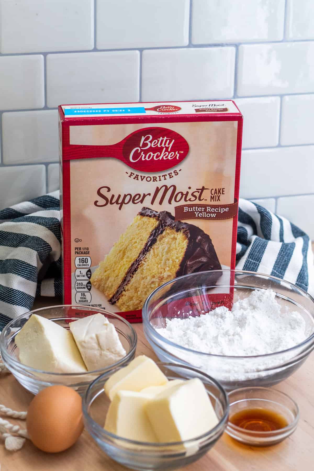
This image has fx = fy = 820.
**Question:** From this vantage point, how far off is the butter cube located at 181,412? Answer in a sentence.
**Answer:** It's about 52.8 cm away.

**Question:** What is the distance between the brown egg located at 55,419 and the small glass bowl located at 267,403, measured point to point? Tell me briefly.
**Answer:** Approximately 15.8 cm.

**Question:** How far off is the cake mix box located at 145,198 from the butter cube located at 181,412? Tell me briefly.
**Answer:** About 21.3 cm.

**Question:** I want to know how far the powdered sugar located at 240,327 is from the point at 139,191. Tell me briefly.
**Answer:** approx 13.9 cm

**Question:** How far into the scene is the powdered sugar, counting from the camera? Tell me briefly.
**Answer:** Estimated at 67.5 cm.

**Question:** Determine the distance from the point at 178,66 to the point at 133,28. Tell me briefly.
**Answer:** 5.9 cm

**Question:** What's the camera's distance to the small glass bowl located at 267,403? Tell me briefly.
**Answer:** 60.2 cm from the camera.

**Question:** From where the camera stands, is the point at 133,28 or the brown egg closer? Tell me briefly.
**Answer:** Going with the brown egg.

